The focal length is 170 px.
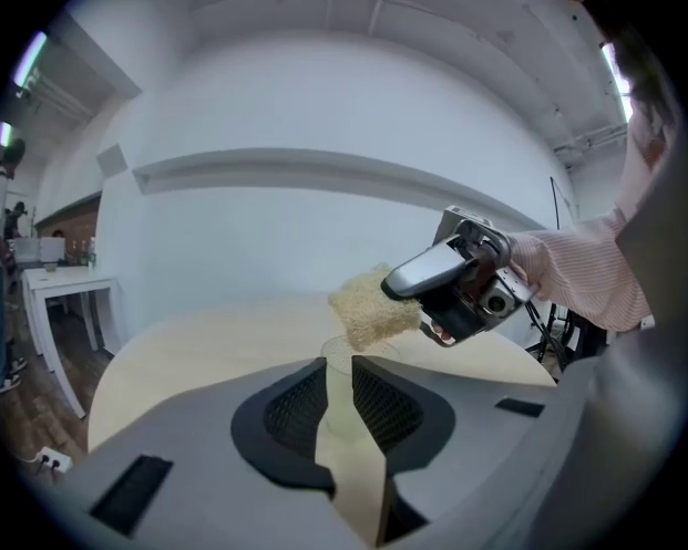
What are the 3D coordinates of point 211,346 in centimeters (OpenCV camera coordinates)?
(-26.2, 14.3, 26.4)

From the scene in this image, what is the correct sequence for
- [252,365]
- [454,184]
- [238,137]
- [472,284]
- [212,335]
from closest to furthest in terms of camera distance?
[472,284], [252,365], [212,335], [238,137], [454,184]

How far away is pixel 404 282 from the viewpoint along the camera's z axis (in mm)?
122

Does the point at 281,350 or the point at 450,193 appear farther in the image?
the point at 450,193

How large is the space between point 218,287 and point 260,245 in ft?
1.091

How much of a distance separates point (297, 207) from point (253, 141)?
0.414 meters

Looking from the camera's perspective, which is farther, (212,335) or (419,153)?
(419,153)

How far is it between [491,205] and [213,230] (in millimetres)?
1801

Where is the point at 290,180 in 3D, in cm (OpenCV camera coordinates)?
(-28.2, -50.0, 79.4)

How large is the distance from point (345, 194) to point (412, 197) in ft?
1.320

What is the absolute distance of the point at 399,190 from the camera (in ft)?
2.876

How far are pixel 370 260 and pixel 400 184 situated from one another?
1.605 feet

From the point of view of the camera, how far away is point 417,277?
0.122 meters

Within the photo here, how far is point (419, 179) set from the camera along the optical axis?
2.738 ft

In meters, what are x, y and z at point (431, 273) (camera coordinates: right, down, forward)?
(0.068, -0.001, 0.121)

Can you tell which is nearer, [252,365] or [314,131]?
[252,365]

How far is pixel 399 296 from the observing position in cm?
12.2

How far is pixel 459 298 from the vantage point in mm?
153

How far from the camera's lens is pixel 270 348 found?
323 mm

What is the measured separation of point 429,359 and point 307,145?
94.6cm

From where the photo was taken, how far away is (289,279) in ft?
2.728

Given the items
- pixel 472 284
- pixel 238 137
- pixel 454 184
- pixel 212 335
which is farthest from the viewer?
pixel 454 184

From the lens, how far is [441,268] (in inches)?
4.85
